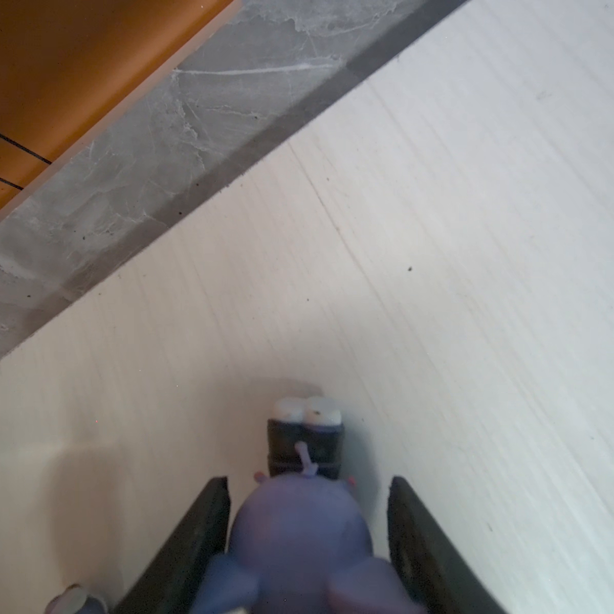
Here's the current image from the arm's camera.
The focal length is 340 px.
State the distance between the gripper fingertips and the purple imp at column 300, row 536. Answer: 0.8 inches
